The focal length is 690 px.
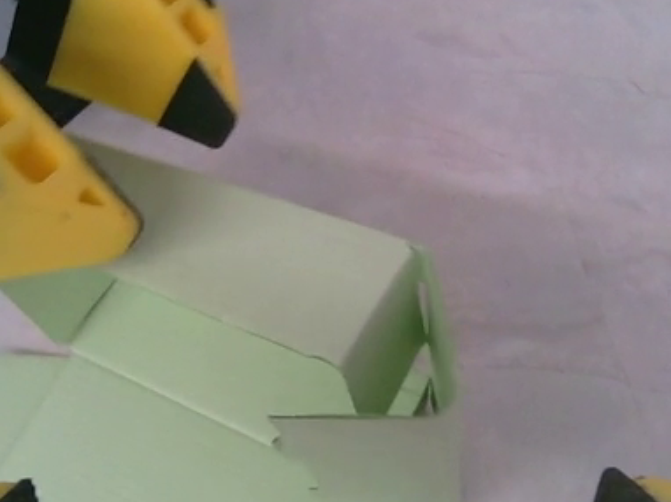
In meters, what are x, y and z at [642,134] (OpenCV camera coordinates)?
(0.130, -0.050, 0.297)

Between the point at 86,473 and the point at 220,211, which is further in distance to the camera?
the point at 86,473

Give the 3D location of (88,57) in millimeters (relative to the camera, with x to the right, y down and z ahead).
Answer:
(-71, -56, 195)

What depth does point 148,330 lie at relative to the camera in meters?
0.287

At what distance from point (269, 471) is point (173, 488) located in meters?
0.037

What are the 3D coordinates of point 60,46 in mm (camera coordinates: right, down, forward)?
(-79, -59, 195)

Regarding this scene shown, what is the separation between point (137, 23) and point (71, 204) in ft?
0.214

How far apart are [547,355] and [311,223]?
5.02 inches

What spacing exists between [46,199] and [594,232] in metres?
0.214

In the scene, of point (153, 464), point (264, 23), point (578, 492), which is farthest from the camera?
point (264, 23)

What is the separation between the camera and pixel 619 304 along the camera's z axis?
0.262m

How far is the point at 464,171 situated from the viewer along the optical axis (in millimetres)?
301

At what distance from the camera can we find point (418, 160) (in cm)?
30.8

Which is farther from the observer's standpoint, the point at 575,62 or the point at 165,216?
the point at 575,62

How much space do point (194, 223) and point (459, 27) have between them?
8.67 inches

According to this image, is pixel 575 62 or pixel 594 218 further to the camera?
pixel 575 62

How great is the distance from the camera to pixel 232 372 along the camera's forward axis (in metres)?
0.272

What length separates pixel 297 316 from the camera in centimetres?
15.7

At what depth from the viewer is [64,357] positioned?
287 millimetres

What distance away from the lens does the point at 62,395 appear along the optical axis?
27.8cm

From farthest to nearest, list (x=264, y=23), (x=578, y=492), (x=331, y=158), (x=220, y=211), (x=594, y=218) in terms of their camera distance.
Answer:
1. (x=264, y=23)
2. (x=331, y=158)
3. (x=594, y=218)
4. (x=578, y=492)
5. (x=220, y=211)

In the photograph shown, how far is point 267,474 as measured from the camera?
25.1 centimetres

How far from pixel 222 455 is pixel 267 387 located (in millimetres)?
31
